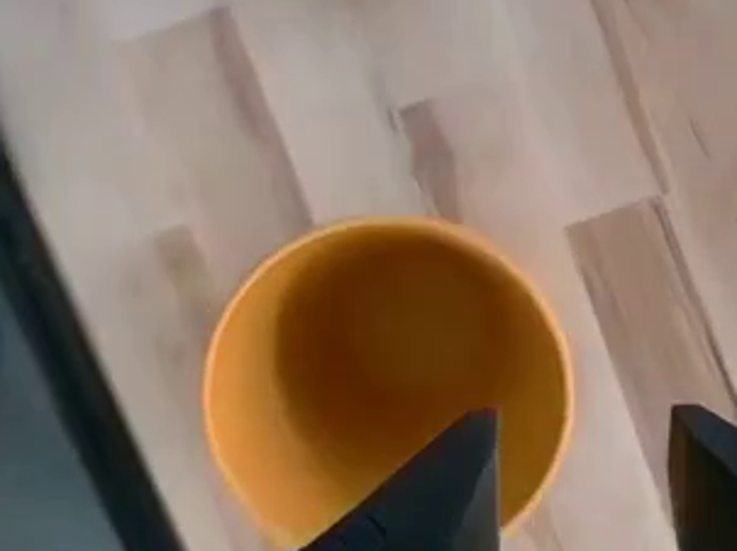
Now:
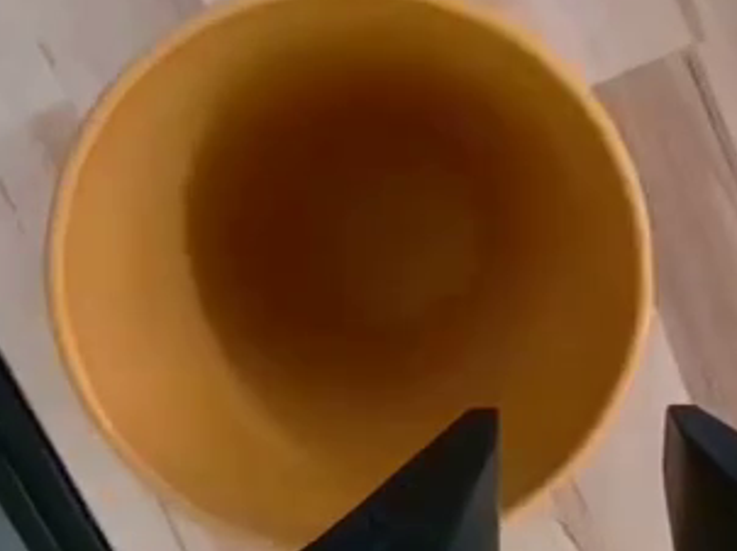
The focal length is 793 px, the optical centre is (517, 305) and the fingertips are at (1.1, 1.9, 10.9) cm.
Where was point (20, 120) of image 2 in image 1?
[149, 235]
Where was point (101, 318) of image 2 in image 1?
[227, 404]
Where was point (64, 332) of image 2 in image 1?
[207, 420]
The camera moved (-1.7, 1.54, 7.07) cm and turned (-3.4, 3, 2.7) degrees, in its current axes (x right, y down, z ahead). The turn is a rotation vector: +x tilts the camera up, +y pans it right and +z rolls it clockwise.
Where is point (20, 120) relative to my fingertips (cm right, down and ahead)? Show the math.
Match in image 1: (149, 235)
Lens distortion: small
With the camera's turn undone = (149, 235) rotated by (3.4, -3, -2.7) degrees = (90, 204)
Shift in y = 204 - 120 = 84 px
Pixels from centre = 204 - 305 = -101 px
Depth = (focal length * move down - pixels from centre * move ahead) / shift = (793 * 1.54 - (-101) * 7.07) / 84 = (1221.22 - (-714.07)) / 84 = 1935.29 / 84 = 23.0 cm
Right of the camera ~ -14.6 cm
Down from the camera ~ -5.4 cm
From the fingertips = (right, down, depth) - fingertips = (-14.6, -5.4, 23.0) - (1.1, 1.9, 10.9) = (-15.7, -7.3, 12.1) cm
Would closing now pinch that exact spot? no
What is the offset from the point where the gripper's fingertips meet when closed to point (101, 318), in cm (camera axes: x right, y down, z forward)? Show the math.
Match in image 1: (227, 404)
Lens distortion: small
With the camera's turn undone = (227, 404) rotated by (3.4, -3, -2.7) degrees = (185, 373)
Shift in x = 185 - 101 = 84 px
Pixels from centre = 185 - 517 = -332 px
Depth = (focal length * move right - pixels from centre * move ahead) / shift = (793 * (-1.7) - (-332) * 7.07) / 84 = (-1348.1 - (-2347.24)) / 84 = 999.14 / 84 = 11.9 cm
Right of the camera = (x - centre x) * depth / focal length = (101 - 517) * 11.9 / 793 = -6.2 cm
Down from the camera = (y - centre y) * depth / focal length = (318 - 305) * 11.9 / 793 = 0.2 cm
From the fingertips = (right, down, depth) - fingertips = (-6.2, 0.2, 11.9) - (1.1, 1.9, 10.9) = (-7.3, -1.7, 1.0) cm
Would closing now pinch that exact spot? no
